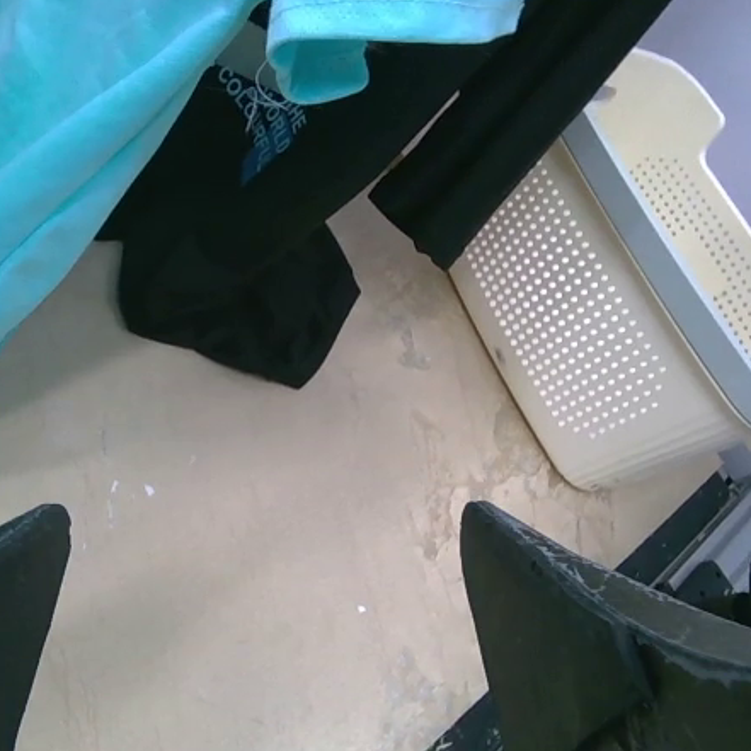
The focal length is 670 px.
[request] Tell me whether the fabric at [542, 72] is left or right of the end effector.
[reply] Right
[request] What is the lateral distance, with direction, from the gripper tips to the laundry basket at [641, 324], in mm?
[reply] Right 266 mm
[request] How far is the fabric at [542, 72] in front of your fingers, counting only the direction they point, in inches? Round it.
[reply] Around 11 in
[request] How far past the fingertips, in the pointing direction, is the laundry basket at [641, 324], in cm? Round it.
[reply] Around 29 cm
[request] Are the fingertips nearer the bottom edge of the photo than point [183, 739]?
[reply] No
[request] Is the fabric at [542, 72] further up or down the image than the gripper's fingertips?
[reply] Up
